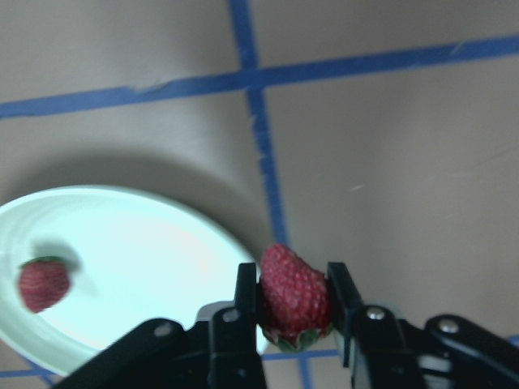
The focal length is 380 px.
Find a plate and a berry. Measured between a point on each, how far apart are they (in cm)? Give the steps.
Plate: at (147, 257), depth ≈ 24.7 cm
Berry: at (44, 284), depth ≈ 24.6 cm
Offset across the image ≈ 6.9 cm
Depth offset = 24.7 − 24.6 = 0.1 cm
Straight-line distance = √(offset across the image² + depth offset²) = √(6.9² + 0.1²) = 6.9 cm
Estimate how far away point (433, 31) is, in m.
0.178
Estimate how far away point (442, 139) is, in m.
0.207
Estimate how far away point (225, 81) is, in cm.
19.2
